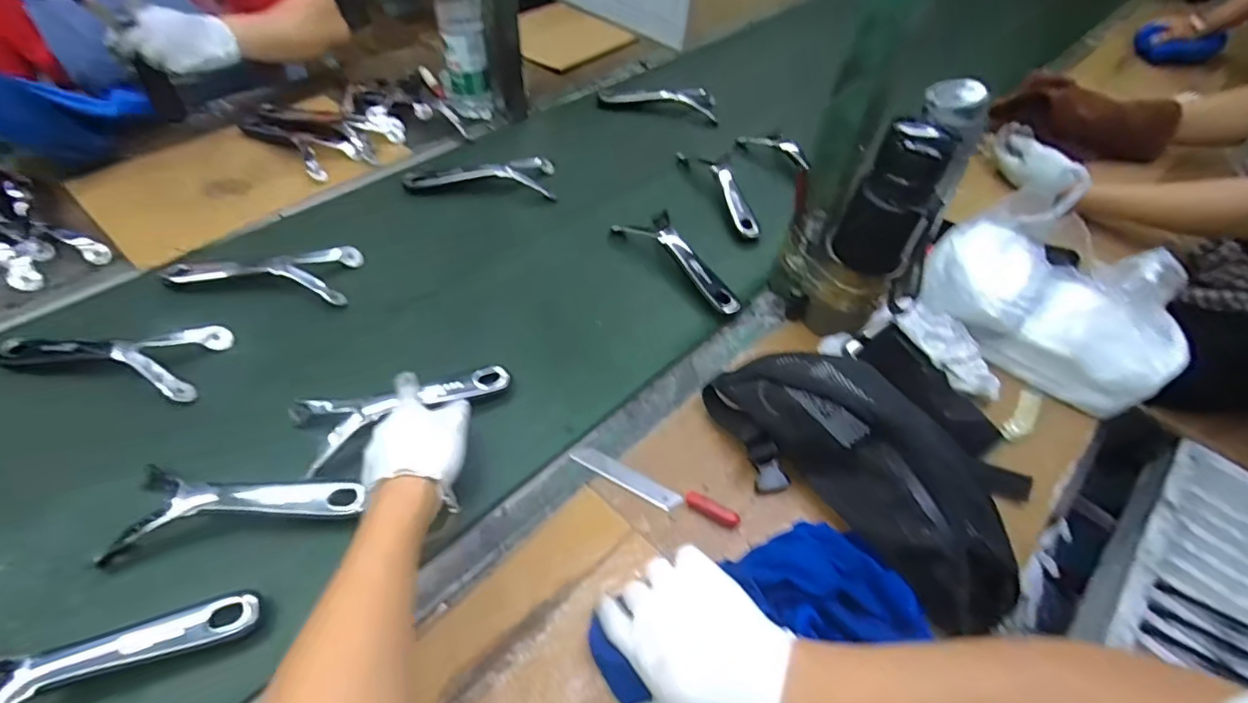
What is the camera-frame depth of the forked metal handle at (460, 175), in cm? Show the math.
Edge pixels: (402, 183), (552, 193)
Real span parallel to the image plane ≈ 20.6 cm
Apparent span = √((552 − 402)² + (193 − 183)²) = 150 px
Focal length ≈ 550 px
Distance = focal length × real span ÷ apparent span = 550 × 20.6 ÷ 150 = 75.5 cm
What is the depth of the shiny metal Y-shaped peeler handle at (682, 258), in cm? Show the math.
Edge pixels: (616, 225), (735, 314)
Real span parallel to the image plane ≈ 18.2 cm
Apparent span = √((735 − 616)² + (314 − 225)²) = 149 px
Distance = focal length × real span ÷ apparent span = 550 × 18.2 ÷ 149 = 67.2 cm
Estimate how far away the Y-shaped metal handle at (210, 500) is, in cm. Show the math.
Edge pixels: (93, 560), (363, 507)
Real span parallel to the image plane ≈ 22.5 cm
Apparent span = √((363 − 93)² + (560 − 507)²) = 275 px
Distance = focal length × real span ÷ apparent span = 550 × 22.5 ÷ 275 = 45.0 cm
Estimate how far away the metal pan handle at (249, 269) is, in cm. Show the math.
Edge pixels: (164, 269), (359, 268)
Real span parallel to the image plane ≈ 21.9 cm
Apparent span = √((359 − 164)² + (269 − 268)²) = 195 px
Distance = focal length × real span ÷ apparent span = 550 × 21.9 ÷ 195 = 61.8 cm
